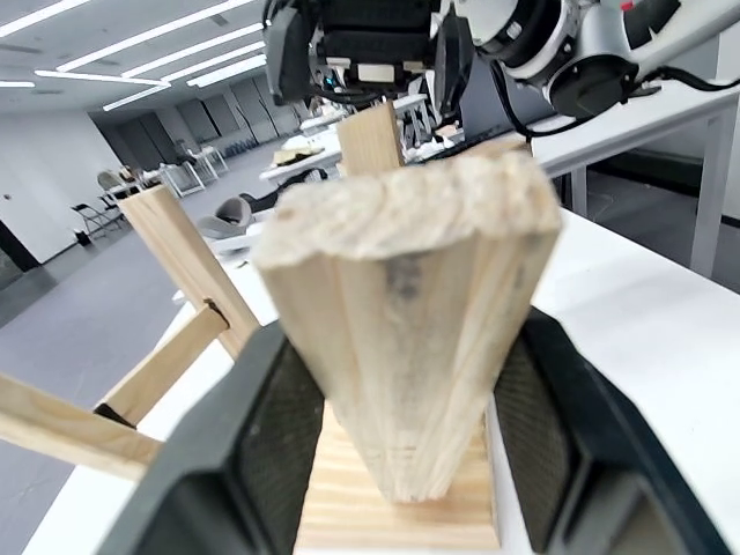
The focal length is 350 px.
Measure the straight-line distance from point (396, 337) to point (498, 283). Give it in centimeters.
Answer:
2.0
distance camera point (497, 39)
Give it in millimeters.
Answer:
277
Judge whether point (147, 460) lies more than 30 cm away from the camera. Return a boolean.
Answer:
False
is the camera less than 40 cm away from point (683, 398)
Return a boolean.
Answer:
True
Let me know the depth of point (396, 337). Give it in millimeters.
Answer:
62
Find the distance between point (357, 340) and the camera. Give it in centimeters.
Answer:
6.3
